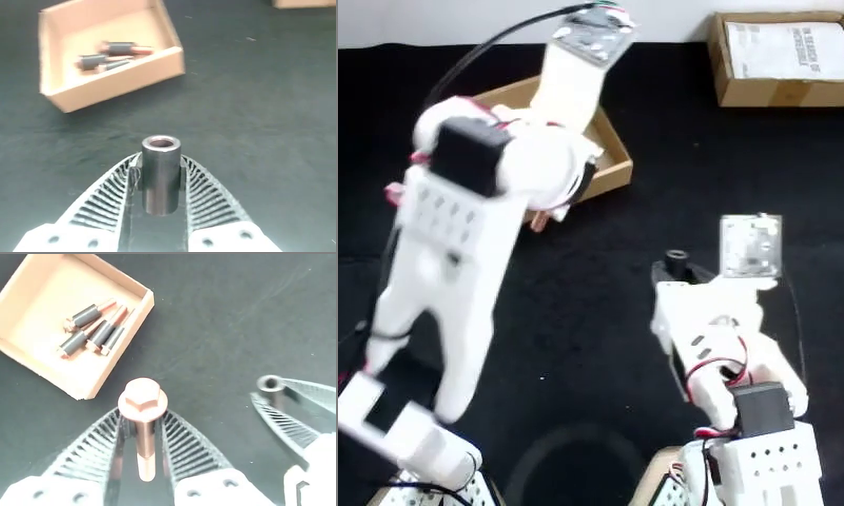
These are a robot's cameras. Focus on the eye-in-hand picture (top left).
Along its longest axis, the dark sleeve located at (x=161, y=181) measures 4.2 centimeters.
The dark sleeve located at (x=161, y=181) has a width of 2.0 centimeters.
The distance from the camera to the dark sleeve located at (x=161, y=181) is 11.8 centimeters.
